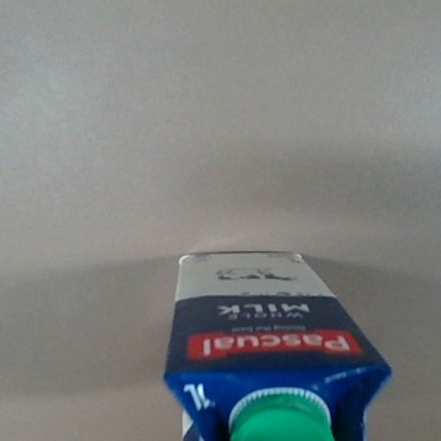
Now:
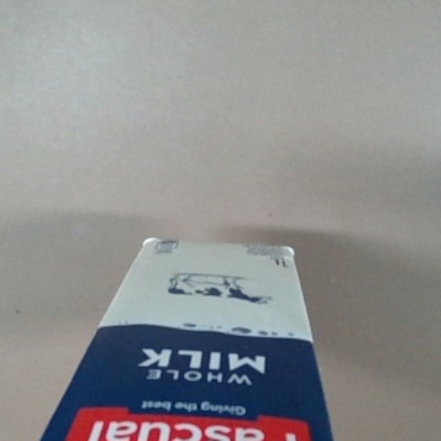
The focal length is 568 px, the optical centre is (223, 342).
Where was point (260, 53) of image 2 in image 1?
[259, 89]
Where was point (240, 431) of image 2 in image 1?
moved
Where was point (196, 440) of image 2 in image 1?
moved
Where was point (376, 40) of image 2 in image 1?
[387, 67]
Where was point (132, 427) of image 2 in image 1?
moved
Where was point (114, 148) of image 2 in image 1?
[96, 207]
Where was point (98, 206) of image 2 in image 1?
[81, 274]
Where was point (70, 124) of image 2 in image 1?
[42, 184]
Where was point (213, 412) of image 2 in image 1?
moved
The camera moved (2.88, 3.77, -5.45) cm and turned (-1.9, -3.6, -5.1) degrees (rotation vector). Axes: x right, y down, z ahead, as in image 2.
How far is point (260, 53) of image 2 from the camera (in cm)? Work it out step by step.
Same point in image 1: (259, 89)
Lens distortion: small
Without the rotation = (259, 89) rotated by (1.9, 3.6, 5.1) degrees = (320, 70)
Parallax in x = 320 − 260 = 60 px
Pixels from centre = 320 − 223 = 97 px
Depth = (focal length × move right − pixels from centre × move ahead) / parallax = (568 × 2.88 − 97 × (-5.45)) / 60 = (1635.84 − (-528.65)) / 60 = 2164.49 / 60 = 36.1 cm
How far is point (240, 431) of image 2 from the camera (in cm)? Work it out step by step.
Same point in image 1: it moved, so can't triangulate
Depth by eye ≈ 13.3 cm
